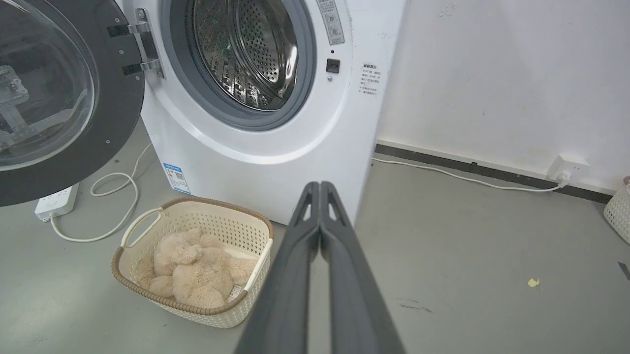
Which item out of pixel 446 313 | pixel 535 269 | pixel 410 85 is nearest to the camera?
pixel 446 313

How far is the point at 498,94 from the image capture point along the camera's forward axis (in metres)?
0.80

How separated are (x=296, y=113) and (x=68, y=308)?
2.261 feet

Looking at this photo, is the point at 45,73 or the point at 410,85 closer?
the point at 45,73

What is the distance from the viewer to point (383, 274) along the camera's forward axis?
0.64 metres

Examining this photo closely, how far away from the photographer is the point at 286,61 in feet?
1.64

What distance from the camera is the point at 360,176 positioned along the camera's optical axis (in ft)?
1.66

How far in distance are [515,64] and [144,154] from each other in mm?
1396

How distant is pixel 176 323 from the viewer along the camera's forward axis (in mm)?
517

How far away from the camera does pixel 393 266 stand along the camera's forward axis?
2.149 ft

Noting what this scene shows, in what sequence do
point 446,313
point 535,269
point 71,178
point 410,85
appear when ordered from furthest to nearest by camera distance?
point 410,85
point 535,269
point 446,313
point 71,178

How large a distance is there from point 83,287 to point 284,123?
637mm

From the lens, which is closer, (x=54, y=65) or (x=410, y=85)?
(x=54, y=65)

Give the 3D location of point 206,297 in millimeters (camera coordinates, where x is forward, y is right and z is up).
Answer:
(471, -211, -245)

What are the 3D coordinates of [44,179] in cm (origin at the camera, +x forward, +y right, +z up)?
(44.1, -51.9, -1.2)

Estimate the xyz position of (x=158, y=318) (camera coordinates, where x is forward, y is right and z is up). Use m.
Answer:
(0.522, -0.345, -0.323)

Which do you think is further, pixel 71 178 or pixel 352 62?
pixel 71 178

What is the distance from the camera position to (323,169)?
1.729 ft

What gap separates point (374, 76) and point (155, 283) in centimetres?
60.1

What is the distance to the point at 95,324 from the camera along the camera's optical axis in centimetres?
50.3

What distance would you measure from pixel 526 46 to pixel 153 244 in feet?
3.81

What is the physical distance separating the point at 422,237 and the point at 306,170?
1.457 feet

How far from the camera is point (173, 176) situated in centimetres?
75.2
